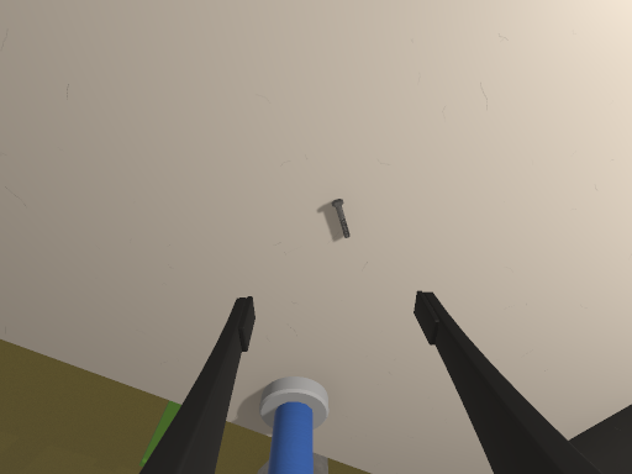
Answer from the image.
[request] What distance is the bolt @ (341, 216) from the camera at (meters)? Round it. Return JSON.
[reply] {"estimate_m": 0.27}
[request] Where along the depth axis is the point at (119, 312), counting from the camera (meters)? Round it. Return JSON.
[reply] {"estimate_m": 0.32}
[request] Would you say the point at (72, 205) lies more than 0.64 meters from where the camera is? Return JSON.
[reply] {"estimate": false}
[request] Measure how far the bolt @ (341, 216) and the point at (119, 312) are from each other. (in meters) Round it. Return JSON.
[reply] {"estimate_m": 0.27}
